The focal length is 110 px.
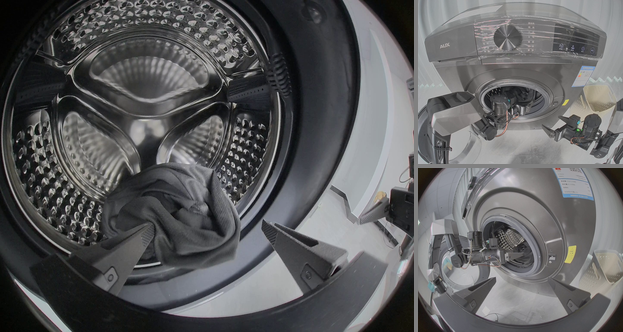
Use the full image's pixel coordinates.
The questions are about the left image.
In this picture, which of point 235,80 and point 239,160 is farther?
point 239,160

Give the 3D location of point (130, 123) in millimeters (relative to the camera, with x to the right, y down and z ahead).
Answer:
(-163, -91, 203)

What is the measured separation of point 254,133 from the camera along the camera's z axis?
0.896 feet

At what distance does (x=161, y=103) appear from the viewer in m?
0.218

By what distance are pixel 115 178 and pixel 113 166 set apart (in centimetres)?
4.0

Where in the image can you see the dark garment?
(180, 211)

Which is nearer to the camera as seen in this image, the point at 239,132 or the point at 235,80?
the point at 235,80

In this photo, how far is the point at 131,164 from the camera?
24.7cm

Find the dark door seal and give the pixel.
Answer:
[319, 108]

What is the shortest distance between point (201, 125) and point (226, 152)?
0.424 feet

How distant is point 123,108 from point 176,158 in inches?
7.05

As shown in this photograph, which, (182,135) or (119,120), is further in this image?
(182,135)

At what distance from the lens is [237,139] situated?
1.093 ft

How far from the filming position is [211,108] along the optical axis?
0.959 feet

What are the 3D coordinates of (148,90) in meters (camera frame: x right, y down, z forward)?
(-0.125, -0.164, 0.199)

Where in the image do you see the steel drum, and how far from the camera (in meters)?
(147, 86), 0.195 meters

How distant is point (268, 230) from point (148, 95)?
29.7 cm

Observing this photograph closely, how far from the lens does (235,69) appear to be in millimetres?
245

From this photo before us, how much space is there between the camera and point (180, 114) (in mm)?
250

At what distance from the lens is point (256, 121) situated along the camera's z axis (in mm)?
259
